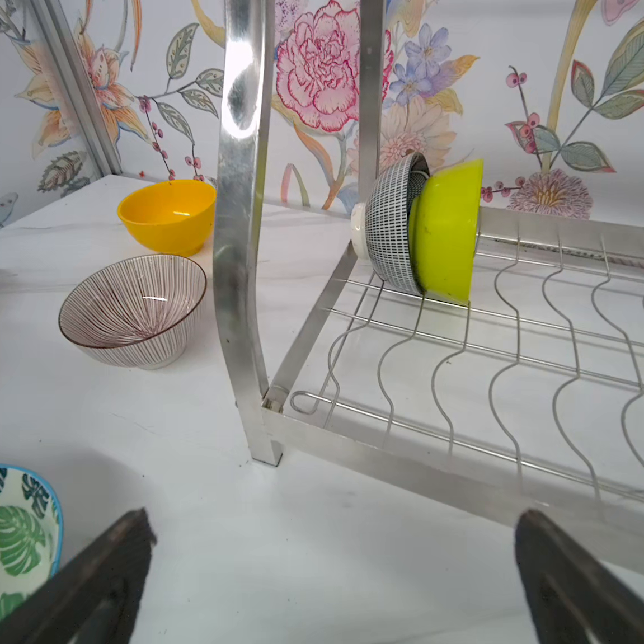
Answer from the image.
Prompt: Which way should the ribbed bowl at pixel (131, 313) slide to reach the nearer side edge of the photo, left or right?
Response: Left.

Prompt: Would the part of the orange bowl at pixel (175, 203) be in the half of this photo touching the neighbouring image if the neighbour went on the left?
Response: Yes.

